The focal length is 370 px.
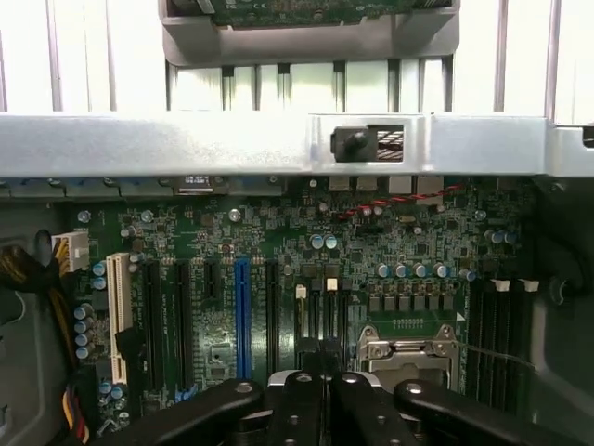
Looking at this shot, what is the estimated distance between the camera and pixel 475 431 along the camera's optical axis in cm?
8.0

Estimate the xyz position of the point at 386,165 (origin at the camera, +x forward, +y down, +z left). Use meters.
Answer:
(0.100, -0.017, -0.025)

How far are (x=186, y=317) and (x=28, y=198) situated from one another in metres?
0.13

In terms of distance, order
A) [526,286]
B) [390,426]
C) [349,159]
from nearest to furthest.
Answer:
[390,426]
[349,159]
[526,286]

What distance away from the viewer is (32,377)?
0.22m

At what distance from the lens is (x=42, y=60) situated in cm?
24.9

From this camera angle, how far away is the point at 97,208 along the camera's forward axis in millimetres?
244

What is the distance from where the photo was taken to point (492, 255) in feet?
0.85

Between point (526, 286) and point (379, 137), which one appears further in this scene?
point (526, 286)

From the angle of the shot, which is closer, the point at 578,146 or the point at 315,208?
the point at 578,146

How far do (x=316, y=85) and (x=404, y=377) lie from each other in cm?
21.8

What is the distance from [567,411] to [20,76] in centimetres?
42.9

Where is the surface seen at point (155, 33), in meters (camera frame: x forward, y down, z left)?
(0.250, -0.134, 0.097)

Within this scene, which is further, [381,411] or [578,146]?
[578,146]

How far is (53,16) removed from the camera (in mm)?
247

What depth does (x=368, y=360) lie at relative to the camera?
0.26 m

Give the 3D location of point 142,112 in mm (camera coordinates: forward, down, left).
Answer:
(94, -30, 40)

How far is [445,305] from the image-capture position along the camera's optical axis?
0.25 m

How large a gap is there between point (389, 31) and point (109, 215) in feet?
0.75

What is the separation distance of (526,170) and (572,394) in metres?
0.21

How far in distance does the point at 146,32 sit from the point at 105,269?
0.17 meters

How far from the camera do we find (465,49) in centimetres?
26.2

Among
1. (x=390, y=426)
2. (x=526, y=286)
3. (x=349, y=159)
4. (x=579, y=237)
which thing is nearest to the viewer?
(x=390, y=426)
